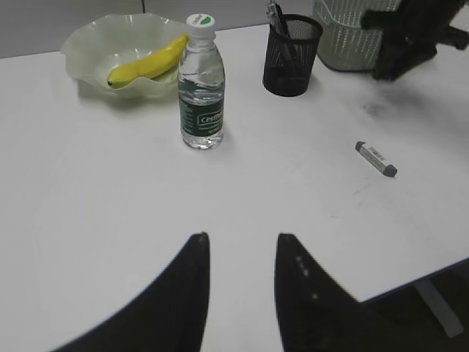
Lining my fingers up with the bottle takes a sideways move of 43 mm left.
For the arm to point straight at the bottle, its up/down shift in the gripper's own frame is 5 mm up.
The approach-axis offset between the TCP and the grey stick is 359 mm.
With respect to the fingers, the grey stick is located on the right.
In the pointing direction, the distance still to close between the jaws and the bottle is 329 mm.
